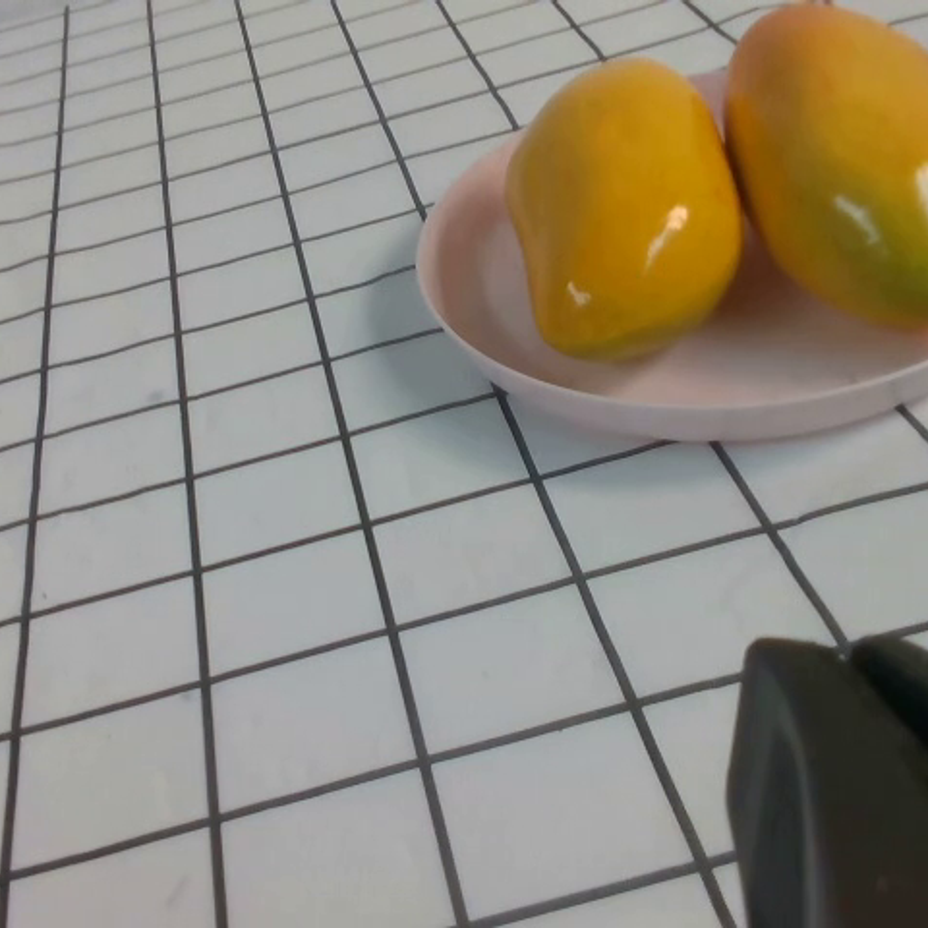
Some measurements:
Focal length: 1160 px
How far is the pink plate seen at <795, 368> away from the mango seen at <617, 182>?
7 centimetres
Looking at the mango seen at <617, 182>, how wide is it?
6 centimetres
